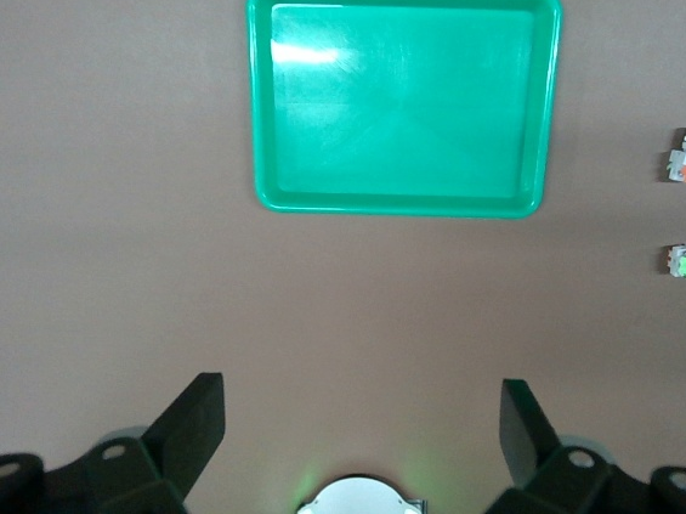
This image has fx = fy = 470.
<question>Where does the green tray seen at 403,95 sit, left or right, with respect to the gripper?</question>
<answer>Right</answer>
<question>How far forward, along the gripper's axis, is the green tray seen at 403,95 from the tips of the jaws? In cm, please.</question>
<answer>39.7 cm</answer>
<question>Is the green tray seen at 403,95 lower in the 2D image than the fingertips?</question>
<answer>No</answer>
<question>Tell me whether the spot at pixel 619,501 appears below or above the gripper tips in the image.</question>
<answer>Below</answer>
